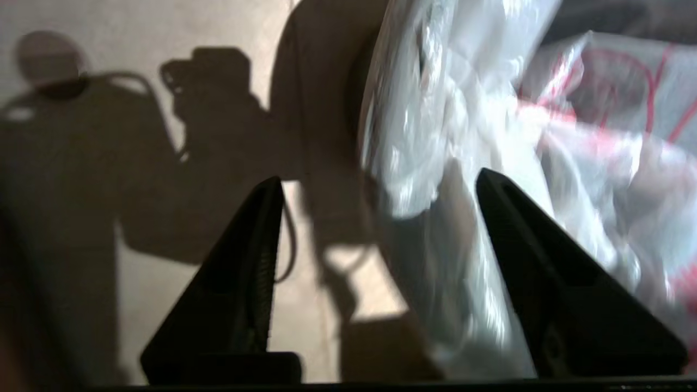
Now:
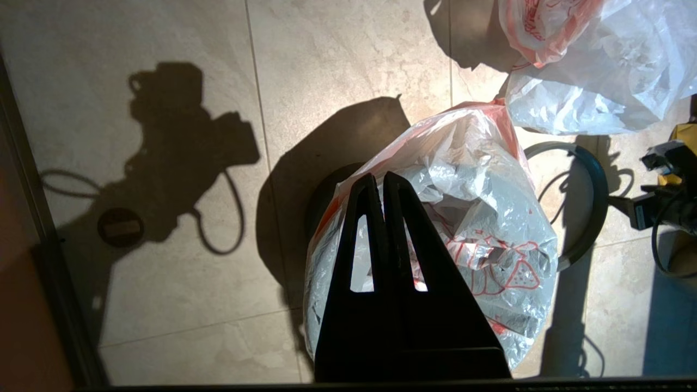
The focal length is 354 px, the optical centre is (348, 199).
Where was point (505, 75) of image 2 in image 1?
out of view
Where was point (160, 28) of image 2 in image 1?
out of view
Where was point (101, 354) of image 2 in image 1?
[41, 265]
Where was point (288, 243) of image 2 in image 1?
[317, 120]
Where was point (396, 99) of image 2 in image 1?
out of view
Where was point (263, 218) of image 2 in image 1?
[280, 75]
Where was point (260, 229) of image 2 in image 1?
[273, 93]
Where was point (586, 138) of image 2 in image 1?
out of view
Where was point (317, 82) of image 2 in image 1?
out of view
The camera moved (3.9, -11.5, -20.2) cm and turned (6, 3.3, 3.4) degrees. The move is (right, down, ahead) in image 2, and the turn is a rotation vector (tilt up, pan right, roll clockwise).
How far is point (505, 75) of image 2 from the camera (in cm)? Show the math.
Same point in image 1: out of view, so can't triangulate
Depth: about 59.5 cm
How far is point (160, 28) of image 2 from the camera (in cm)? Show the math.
Same point in image 1: out of view, so can't triangulate
Depth: about 48.8 cm
